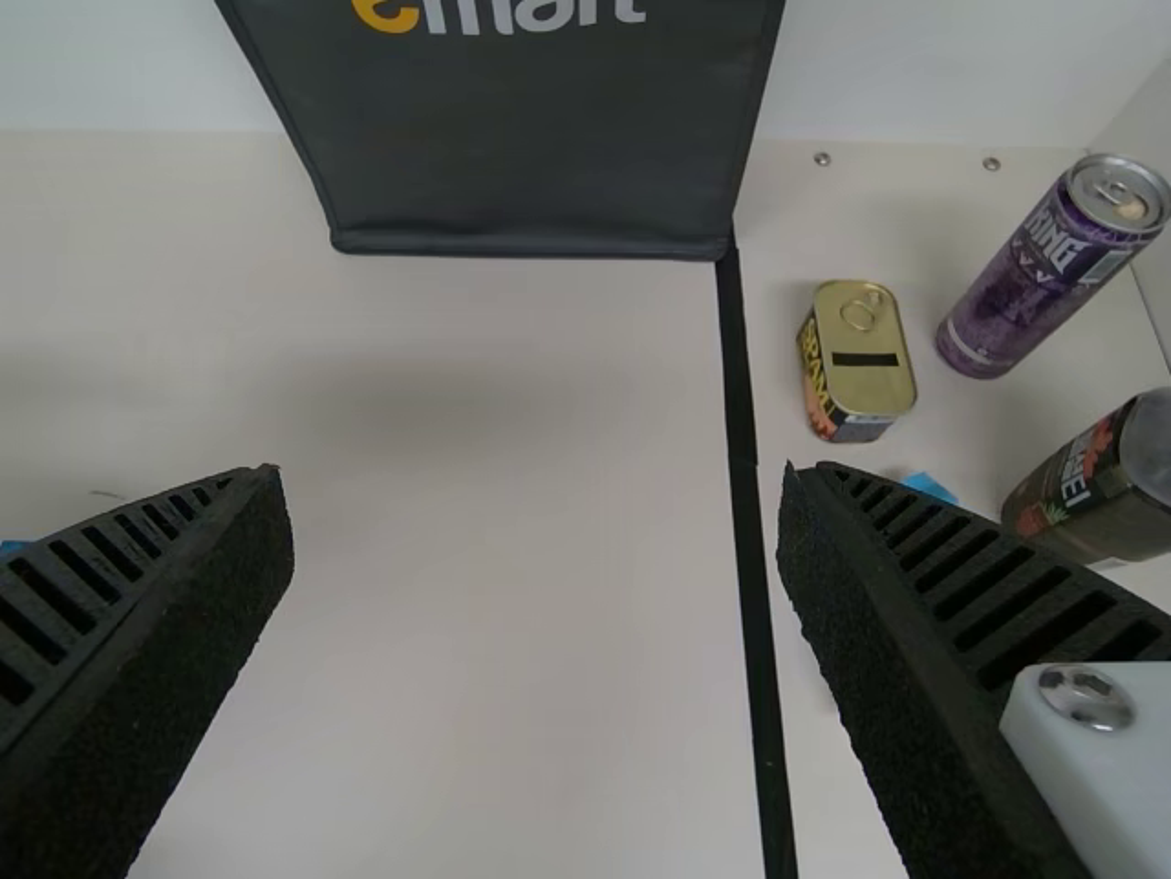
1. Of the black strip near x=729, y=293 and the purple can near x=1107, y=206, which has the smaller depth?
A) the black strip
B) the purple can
B
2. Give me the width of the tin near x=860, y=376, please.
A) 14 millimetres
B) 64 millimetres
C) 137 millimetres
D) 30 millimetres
B
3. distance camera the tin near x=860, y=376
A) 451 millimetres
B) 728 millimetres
A
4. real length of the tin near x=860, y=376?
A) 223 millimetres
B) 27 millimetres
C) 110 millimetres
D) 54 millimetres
C
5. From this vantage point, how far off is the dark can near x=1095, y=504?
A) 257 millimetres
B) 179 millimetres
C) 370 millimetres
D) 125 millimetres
C
